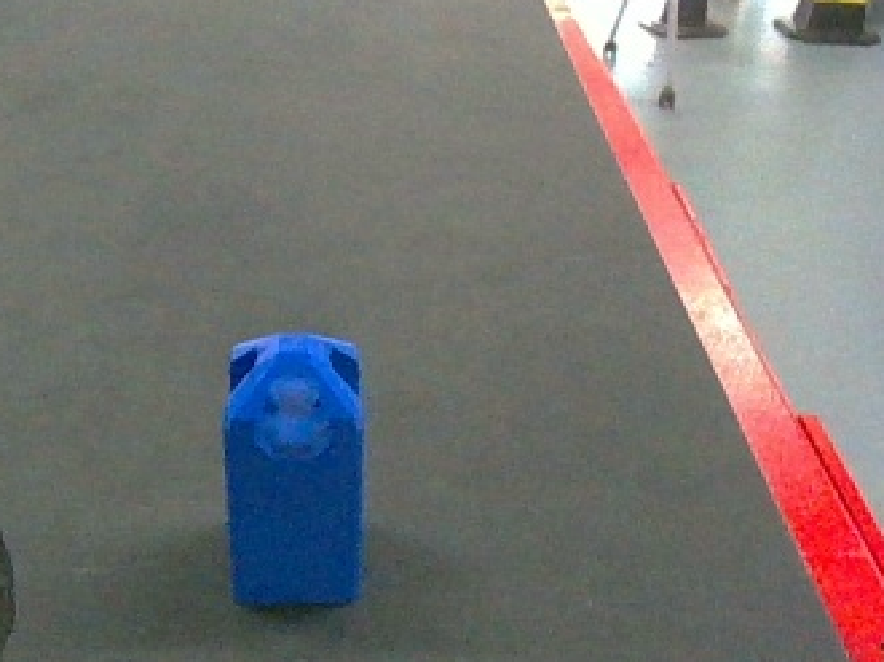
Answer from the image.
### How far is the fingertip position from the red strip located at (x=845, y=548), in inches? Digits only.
14.5

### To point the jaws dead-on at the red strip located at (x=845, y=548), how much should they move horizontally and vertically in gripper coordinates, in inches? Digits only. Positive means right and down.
(7.1, 8.3)

